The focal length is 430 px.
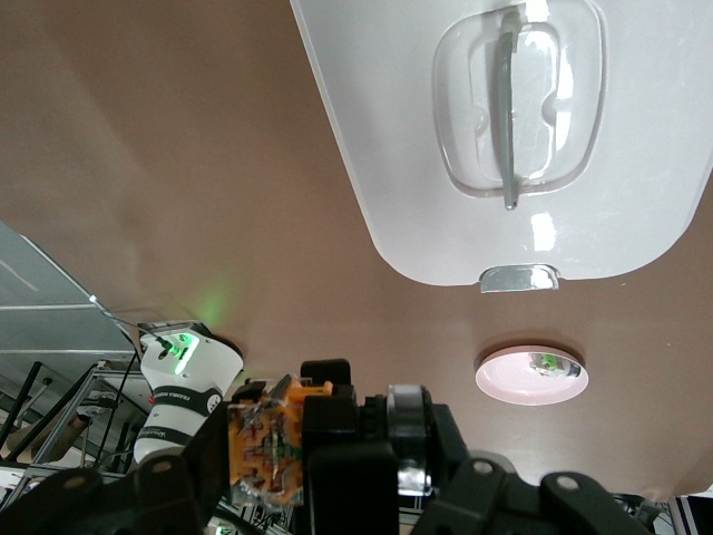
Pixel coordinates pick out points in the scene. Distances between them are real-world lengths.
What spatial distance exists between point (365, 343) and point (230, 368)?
291 mm

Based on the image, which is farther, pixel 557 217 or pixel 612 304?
pixel 612 304

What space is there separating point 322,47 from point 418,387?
205 millimetres

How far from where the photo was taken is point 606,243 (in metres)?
0.328

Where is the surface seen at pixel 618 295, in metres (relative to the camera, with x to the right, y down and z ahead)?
(0.351, 0.032, 0.581)

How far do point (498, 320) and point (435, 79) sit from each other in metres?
0.477

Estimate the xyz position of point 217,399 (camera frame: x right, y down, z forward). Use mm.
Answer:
(-275, 246, 832)

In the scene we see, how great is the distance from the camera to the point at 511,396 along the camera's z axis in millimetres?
806

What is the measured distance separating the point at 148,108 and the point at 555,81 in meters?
0.431

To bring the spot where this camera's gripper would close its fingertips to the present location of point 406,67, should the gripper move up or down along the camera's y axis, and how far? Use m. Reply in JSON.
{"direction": "up", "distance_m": 0.184}

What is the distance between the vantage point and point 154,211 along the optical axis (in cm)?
60.8

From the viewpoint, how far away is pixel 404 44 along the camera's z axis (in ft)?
0.806

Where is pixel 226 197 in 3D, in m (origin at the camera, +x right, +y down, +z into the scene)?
(-0.175, -0.098, 0.566)

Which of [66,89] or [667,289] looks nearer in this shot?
[66,89]

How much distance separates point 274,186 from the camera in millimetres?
538

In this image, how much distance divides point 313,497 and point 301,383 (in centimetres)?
4.0

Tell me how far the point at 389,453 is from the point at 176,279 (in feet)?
2.222

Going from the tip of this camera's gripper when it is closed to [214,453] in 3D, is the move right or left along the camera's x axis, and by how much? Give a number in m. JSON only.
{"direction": "left", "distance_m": 0.033}

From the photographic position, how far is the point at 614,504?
9.7cm

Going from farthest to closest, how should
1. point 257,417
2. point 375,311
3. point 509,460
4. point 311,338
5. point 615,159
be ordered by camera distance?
1. point 509,460
2. point 311,338
3. point 375,311
4. point 615,159
5. point 257,417

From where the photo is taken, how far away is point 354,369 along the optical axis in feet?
2.797

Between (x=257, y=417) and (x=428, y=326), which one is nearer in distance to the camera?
(x=257, y=417)

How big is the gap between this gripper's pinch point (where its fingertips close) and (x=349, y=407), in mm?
33

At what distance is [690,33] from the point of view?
0.722 feet

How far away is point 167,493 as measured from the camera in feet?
0.321

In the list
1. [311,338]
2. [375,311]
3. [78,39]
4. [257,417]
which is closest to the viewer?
[257,417]

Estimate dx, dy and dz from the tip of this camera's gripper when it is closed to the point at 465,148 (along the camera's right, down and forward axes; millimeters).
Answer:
(82, -146, 128)
